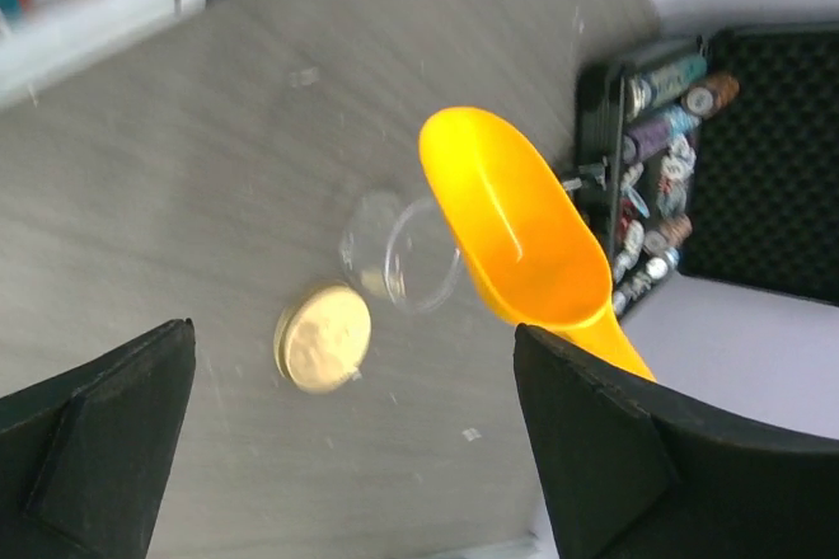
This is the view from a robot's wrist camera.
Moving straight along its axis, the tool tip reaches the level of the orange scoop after 10.2 centimeters.
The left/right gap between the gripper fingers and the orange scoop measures 8.3 centimeters right.
